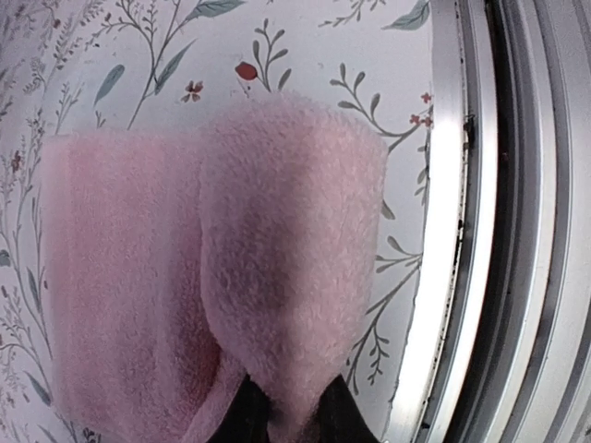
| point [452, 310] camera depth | 11.1 centimeters. |
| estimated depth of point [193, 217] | 10.8 centimeters. |
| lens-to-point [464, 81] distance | 10.8 centimeters. |
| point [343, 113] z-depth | 11.5 centimeters. |
